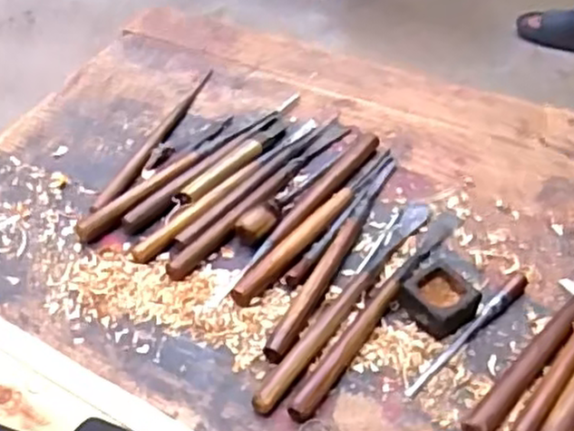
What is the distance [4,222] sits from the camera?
2.180 feet

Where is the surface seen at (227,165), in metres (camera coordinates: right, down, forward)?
(-0.059, -0.049, 0.705)

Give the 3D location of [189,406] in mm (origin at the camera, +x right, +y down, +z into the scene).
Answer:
(-72, 142, 524)

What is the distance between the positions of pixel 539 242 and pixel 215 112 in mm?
353

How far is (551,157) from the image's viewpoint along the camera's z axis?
0.738m

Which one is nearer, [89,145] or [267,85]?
[89,145]

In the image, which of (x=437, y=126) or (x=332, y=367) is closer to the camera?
(x=332, y=367)

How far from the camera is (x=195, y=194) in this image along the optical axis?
0.676 meters

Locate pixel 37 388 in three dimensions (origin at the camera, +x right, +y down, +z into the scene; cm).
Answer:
(-17.9, 12.4, 49.7)

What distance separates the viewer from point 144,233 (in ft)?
2.124

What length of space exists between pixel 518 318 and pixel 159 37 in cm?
54.0

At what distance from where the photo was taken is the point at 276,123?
76.3 cm

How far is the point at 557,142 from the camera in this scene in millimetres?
752

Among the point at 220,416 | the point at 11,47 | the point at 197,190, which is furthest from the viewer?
the point at 11,47

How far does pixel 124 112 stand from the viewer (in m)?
0.786

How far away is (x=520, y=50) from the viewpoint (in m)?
1.811

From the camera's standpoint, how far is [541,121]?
777mm

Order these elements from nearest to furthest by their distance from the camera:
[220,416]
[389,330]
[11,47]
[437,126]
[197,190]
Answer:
[220,416] → [389,330] → [197,190] → [437,126] → [11,47]

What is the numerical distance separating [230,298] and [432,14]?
1473 millimetres

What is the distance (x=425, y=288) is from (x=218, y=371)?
0.178m

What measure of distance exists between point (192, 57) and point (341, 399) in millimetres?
478

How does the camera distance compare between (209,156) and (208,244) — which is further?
(209,156)

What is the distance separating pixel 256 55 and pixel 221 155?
0.193 m
